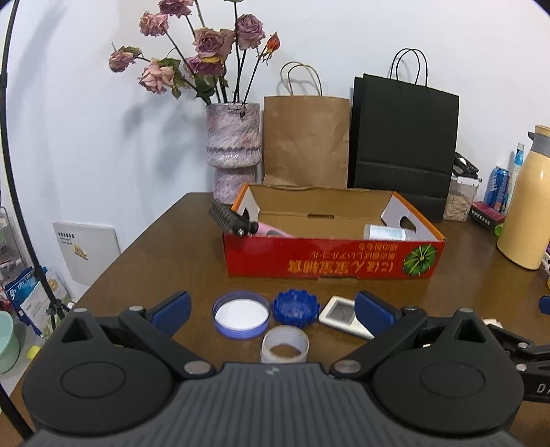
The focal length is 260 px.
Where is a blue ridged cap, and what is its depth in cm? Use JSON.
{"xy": [296, 308], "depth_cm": 28.0}
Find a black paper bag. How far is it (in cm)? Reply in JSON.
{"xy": [402, 144], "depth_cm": 49.5}
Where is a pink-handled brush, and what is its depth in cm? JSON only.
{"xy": [234, 220], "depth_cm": 29.6}
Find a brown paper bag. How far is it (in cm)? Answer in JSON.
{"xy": [306, 141], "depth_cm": 56.1}
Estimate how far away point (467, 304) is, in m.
0.29
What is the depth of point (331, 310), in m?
0.28
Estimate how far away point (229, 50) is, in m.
0.39
